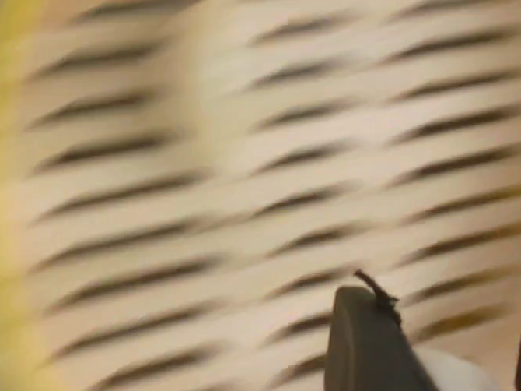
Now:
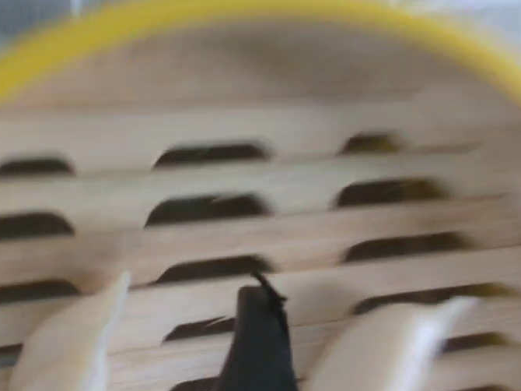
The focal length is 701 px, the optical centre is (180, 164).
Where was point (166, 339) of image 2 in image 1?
[253, 47]
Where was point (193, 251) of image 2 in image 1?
out of view
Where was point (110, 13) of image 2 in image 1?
out of view
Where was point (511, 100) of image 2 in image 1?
out of view
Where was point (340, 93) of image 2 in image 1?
out of view
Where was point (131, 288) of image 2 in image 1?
[223, 8]
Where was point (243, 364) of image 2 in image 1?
on the gripper
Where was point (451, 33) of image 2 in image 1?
out of view
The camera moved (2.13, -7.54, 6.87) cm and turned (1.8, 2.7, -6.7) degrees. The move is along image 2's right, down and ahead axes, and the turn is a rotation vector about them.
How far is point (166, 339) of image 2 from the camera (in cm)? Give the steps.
In image 1: (253, 47)
Lens distortion: small
Without the rotation = (253, 47) rotated by (-1.8, -2.7, 6.7) degrees = (231, 77)
Parallax in y = 77 - 339 = -262 px
Pixels from centre = 77 - 164 = -87 px
Depth = (focal length × move down - pixels from centre × move ahead) / parallax = (701 × (-7.54) - (-87) × 6.87) / (-262) = (-5285.54 - (-597.69)) / (-262) = -4687.85 / (-262) = 17.9 cm
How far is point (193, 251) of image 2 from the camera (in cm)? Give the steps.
In image 1: out of view, so can't triangulate
Depth by eye ≈ 17.9 cm
